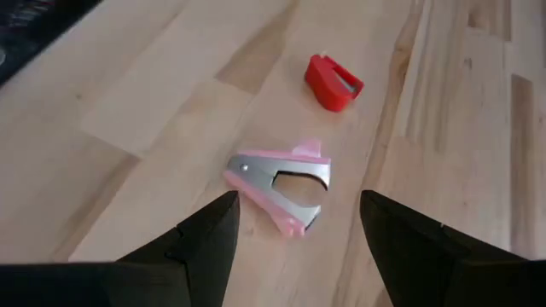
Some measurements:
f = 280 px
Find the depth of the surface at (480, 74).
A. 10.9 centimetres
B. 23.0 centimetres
B
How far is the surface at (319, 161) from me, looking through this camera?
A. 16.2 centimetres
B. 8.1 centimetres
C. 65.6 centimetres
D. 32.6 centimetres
A
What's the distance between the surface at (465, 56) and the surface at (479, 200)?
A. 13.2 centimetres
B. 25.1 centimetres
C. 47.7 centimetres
A
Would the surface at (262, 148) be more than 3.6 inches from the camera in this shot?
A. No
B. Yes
B
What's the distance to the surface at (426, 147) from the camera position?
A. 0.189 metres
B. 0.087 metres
A
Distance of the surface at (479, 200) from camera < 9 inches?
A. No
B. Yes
B
